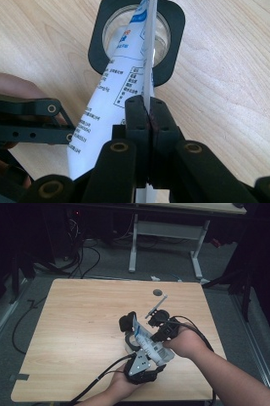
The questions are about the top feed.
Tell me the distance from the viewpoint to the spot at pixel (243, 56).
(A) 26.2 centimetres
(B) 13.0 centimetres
(A) 26.2 centimetres
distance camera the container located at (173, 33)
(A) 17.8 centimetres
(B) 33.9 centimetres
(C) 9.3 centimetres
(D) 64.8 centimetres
(A) 17.8 centimetres
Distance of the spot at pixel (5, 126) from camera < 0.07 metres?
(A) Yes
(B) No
(B) No
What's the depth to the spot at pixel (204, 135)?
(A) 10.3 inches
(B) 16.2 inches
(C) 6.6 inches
(A) 10.3 inches
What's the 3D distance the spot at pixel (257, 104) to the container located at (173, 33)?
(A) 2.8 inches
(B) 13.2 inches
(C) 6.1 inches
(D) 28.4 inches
(C) 6.1 inches
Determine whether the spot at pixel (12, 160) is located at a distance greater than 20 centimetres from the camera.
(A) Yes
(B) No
(A) Yes
